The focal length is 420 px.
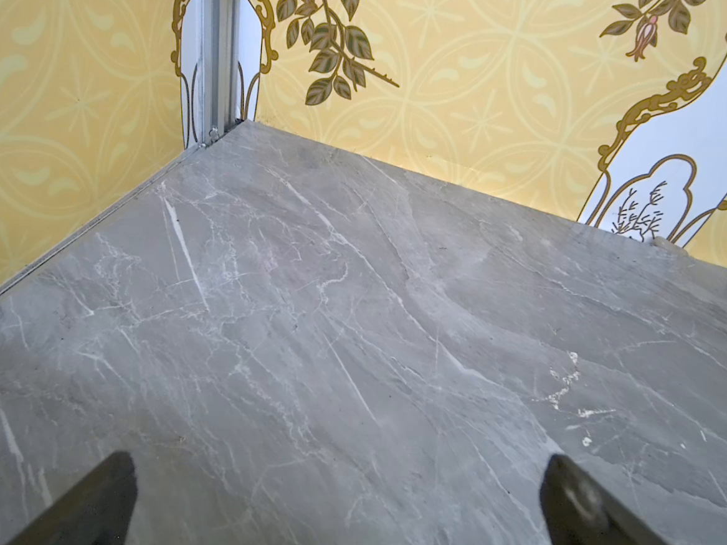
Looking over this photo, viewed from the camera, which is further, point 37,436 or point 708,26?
point 708,26

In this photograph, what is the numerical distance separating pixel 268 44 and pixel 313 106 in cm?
8.6

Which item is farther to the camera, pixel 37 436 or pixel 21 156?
pixel 21 156

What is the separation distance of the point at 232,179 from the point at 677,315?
1.404ft

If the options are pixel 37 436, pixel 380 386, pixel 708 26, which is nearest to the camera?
pixel 37 436

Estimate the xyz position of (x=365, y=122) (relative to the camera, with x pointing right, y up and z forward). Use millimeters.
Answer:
(1, 176, 509)

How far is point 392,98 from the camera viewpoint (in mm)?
489

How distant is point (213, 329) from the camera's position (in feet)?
0.872

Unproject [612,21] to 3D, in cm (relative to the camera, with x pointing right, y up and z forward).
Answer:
(24.2, 23.2, 41.5)

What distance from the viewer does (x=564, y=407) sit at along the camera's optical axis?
0.289 meters

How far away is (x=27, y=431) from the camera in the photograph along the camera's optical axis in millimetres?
195

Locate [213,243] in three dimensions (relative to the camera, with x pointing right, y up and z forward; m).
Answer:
(-0.121, 0.023, 0.325)

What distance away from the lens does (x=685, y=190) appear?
49.3cm

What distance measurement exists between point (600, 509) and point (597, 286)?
37.0 cm

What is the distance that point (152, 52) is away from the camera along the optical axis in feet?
1.260

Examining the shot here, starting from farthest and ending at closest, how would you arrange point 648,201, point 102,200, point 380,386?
point 648,201 > point 102,200 > point 380,386

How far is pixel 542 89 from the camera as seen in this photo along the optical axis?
45.8 centimetres

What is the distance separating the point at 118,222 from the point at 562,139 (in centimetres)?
46.4

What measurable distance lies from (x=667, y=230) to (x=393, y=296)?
391 millimetres

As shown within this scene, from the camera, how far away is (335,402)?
249 mm

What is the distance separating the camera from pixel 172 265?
11.72 inches

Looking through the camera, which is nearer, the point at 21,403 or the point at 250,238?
the point at 21,403

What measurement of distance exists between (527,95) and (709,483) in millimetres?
355
